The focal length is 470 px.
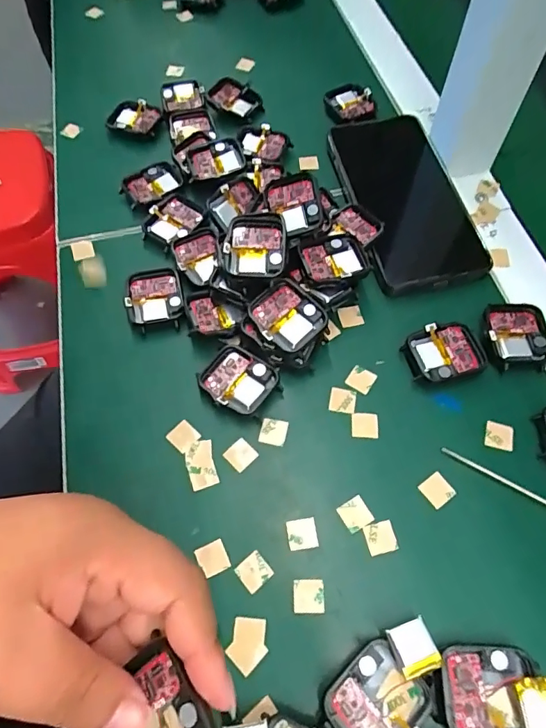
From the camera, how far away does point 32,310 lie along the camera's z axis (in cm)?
122.8

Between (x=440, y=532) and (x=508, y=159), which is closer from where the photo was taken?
(x=440, y=532)

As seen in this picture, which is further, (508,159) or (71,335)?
(508,159)

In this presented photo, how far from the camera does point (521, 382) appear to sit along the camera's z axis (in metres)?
0.288

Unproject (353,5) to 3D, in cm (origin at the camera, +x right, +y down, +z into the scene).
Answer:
(12.1, -53.9, 71.3)

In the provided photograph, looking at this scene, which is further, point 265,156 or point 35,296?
point 35,296

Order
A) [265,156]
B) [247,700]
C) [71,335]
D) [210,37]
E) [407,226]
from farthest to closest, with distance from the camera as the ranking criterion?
[210,37]
[407,226]
[265,156]
[71,335]
[247,700]

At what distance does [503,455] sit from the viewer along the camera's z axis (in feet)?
0.894

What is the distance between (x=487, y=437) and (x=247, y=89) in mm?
352

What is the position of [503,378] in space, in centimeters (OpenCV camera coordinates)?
(14.2, 0.9, 29.0)

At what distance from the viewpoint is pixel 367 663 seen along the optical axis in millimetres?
219

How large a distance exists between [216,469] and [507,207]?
11.36 inches

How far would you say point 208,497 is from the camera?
0.265m

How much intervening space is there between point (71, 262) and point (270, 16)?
0.346m

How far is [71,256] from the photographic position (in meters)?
0.355

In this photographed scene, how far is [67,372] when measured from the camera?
1.042 ft

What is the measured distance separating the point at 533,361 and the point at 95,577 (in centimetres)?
26.7

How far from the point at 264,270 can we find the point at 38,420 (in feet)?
0.773

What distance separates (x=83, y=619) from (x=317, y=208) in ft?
0.854

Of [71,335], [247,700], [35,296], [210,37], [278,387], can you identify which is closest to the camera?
[247,700]

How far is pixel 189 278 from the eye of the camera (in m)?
0.328

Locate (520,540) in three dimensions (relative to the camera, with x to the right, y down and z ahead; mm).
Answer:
(131, 93, 250)

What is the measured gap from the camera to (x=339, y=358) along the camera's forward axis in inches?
11.93
